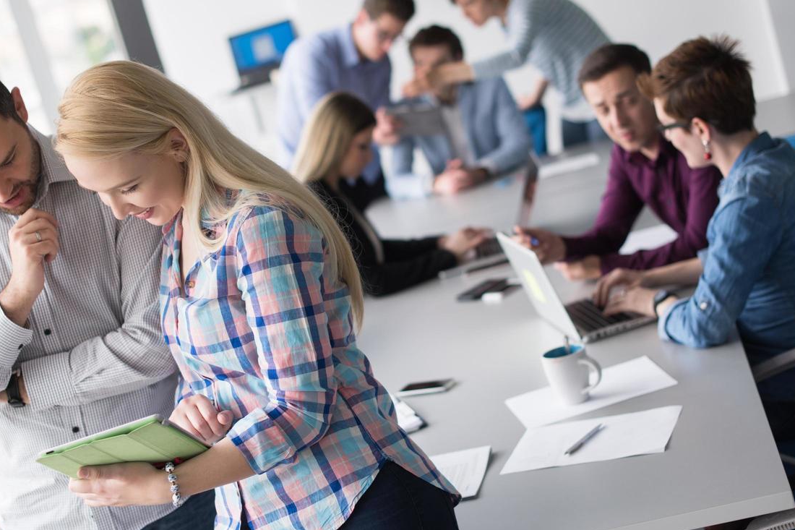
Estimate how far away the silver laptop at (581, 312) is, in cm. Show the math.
Edges: (495, 236), (648, 324)
Physical size ≈ 42.9 cm
Size in the image = √((648 − 495)² + (324 − 236)²) = 177 px
Focal length ≈ 980 px
Depth = focal length × physical size / size in the image = 980 × 42.9 / 177 = 237.5 cm
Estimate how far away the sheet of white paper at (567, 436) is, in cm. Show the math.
Edges: (511, 453), (675, 427)
Physical size ≈ 30.6 cm
Size in the image = √((675 − 511)² + (453 − 427)²) = 166 px
Depth = focal length × physical size / size in the image = 980 × 30.6 / 166 = 180.7 cm
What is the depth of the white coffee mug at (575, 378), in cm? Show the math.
Edges: (551, 349), (585, 400)
Physical size ≈ 12.4 cm
Size in the image = √((585 − 551)² + (400 − 349)²) = 61 px
Depth = focal length × physical size / size in the image = 980 × 12.4 / 61 = 199.2 cm
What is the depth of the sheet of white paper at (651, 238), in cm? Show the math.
Edges: (621, 248), (677, 235)
Physical size ≈ 18.3 cm
Size in the image = √((677 − 621)² + (248 − 235)²) = 57 px
Depth = focal length × physical size / size in the image = 980 × 18.3 / 57 = 314.6 cm
